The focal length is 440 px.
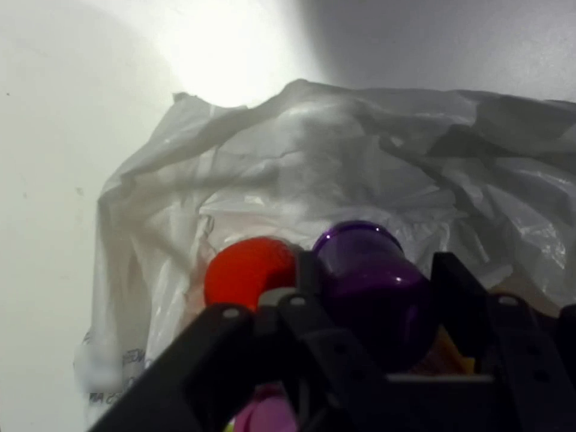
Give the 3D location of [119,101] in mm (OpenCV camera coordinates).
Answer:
(-77, -52, 202)

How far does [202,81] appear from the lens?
0.648 ft

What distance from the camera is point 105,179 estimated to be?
21.1cm

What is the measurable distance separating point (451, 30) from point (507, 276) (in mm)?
107

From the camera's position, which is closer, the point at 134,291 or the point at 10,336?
the point at 134,291

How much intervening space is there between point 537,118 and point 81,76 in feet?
0.62

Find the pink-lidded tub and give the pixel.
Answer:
(271,414)

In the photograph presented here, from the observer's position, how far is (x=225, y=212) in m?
0.19

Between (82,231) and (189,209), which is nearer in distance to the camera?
(189,209)

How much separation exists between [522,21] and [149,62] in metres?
0.16

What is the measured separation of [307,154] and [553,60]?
0.11m

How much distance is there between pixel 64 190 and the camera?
21.3 cm

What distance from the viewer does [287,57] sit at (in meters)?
0.19

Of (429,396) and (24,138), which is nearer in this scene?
(429,396)

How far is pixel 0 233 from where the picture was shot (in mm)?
220

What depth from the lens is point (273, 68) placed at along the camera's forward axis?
19.4 cm

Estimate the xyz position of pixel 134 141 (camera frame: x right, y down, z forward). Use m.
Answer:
(-0.071, -0.034, 0.206)

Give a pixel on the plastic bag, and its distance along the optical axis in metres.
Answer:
(307,155), 0.184 metres

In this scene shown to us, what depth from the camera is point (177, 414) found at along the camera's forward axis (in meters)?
0.08

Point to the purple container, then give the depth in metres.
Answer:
(372, 294), 0.150 metres
